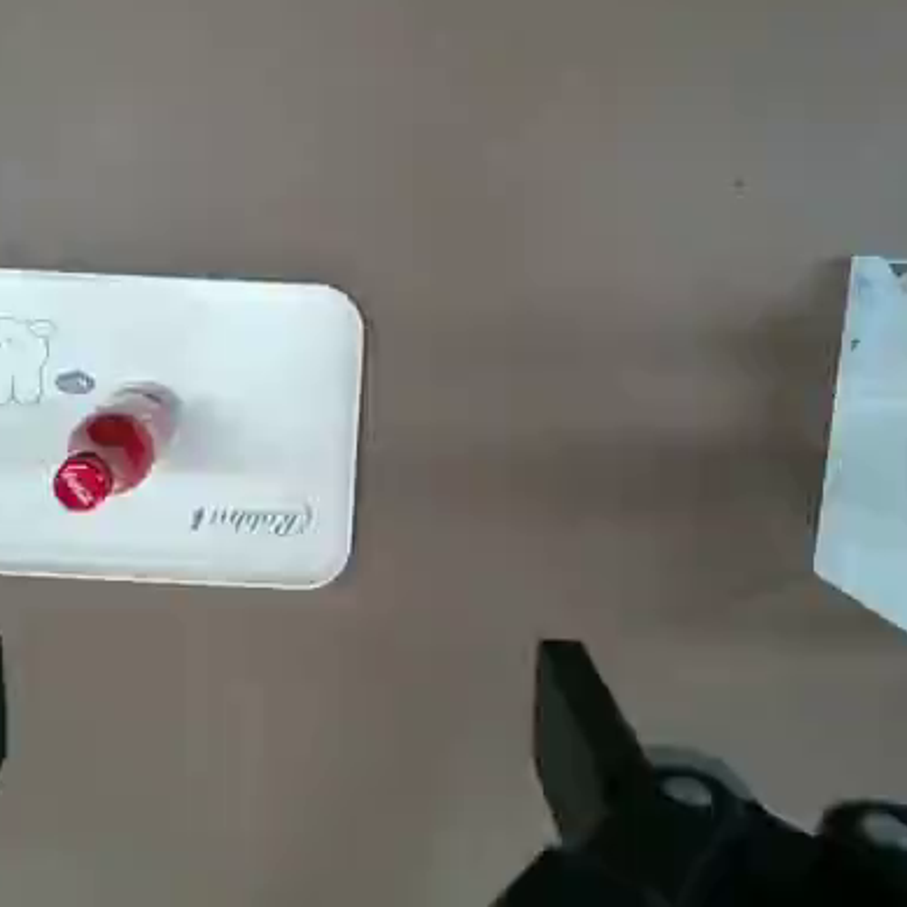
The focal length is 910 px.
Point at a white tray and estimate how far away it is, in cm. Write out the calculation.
Location: (250, 497)
Edges: (131, 580), (145, 279)
Size in pixels = √((145 − 131)² + (580 − 279)²) = 301 px
True size ≈ 22.1 cm
Depth = focal length × true size ÷ size in pixels = 910 × 22.1 ÷ 301 = 66.8 cm
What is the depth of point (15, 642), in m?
0.673
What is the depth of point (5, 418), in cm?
65.0
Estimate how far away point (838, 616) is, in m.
0.678
